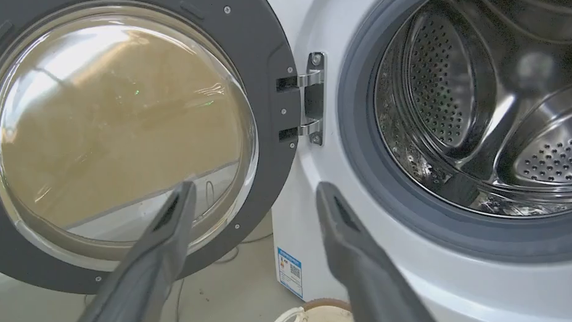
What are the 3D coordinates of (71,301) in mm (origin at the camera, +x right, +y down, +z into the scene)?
(-547, 361, 689)

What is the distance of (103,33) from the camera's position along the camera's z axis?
0.281 meters

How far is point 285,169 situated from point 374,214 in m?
0.151

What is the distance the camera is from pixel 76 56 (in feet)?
0.906

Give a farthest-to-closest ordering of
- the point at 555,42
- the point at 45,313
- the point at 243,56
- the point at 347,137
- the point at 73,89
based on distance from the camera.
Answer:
the point at 45,313, the point at 555,42, the point at 347,137, the point at 243,56, the point at 73,89

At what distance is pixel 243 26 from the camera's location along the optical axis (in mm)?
363

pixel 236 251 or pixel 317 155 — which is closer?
pixel 317 155

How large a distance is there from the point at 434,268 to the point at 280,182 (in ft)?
0.797

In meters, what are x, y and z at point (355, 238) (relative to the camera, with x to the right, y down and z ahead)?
(0.019, 0.022, 0.086)

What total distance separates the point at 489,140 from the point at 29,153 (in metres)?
0.796

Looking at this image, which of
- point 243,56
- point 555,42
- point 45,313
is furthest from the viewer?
point 45,313

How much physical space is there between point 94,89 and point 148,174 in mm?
104

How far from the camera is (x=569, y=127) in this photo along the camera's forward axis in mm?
583

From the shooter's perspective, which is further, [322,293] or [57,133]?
[322,293]

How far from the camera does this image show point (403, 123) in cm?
76.4

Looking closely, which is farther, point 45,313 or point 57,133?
point 45,313

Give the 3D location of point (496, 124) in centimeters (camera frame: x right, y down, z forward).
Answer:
(42.7, -7.2, 65.9)

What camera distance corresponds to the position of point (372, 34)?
1.263ft

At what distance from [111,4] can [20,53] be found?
10.0 cm

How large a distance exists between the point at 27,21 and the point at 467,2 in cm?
72.5

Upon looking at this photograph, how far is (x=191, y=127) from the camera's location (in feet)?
1.100

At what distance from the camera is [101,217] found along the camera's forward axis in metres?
0.319

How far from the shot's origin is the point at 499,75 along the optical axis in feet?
2.065
